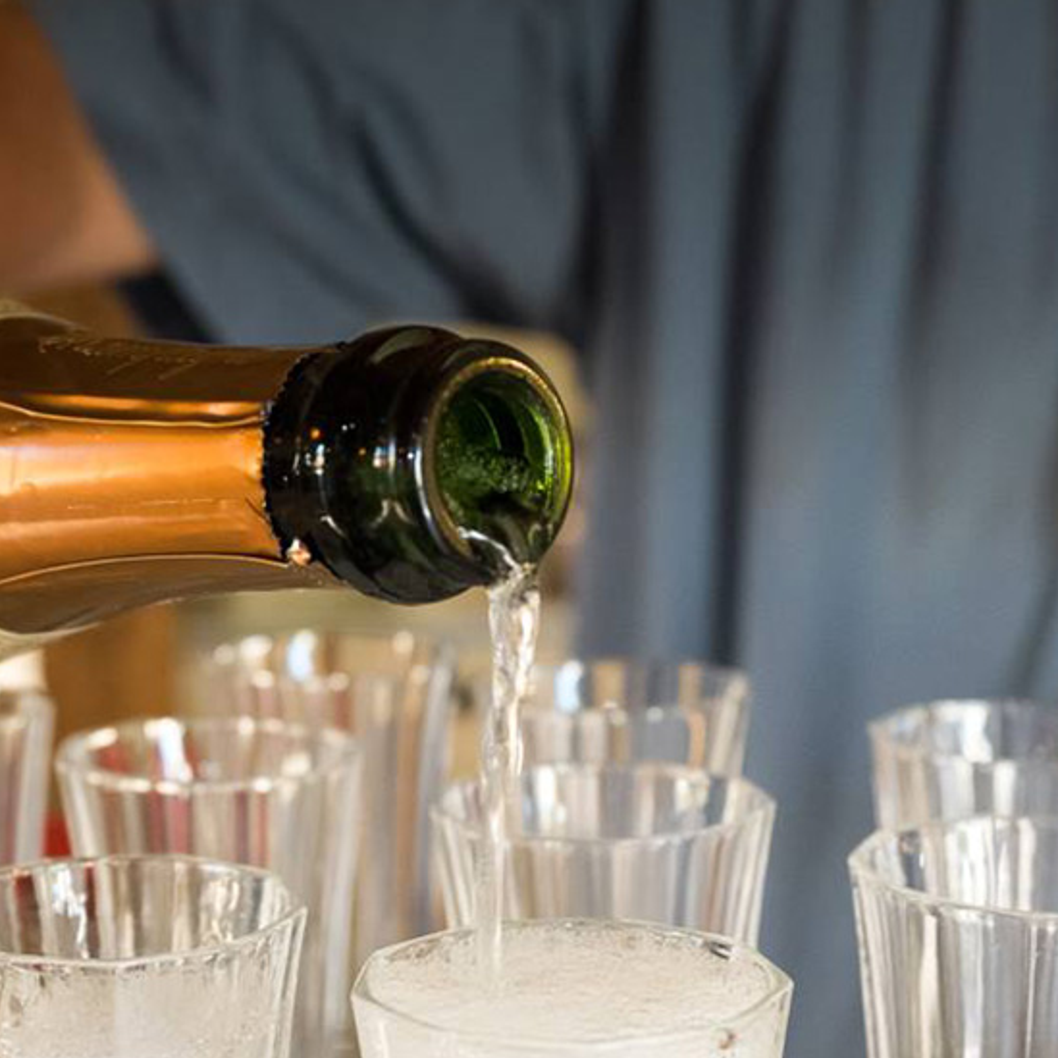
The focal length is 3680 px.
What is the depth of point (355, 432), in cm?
50.3
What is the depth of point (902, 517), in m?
0.813
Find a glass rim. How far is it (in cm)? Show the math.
Position in the image: (582, 1041)
Opposite edges: (355, 985), (791, 981)
Apparent span = sqrt((791 - 355)**2 + (985 - 981)**2) = 436 px
Actual span ~ 5.6 cm
Depth = focal length * actual span / apparent span = 3680 * 5.6 / 436 = 47.3 cm
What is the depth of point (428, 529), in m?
0.503
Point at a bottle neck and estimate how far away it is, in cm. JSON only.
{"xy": [224, 471], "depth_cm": 52.0}
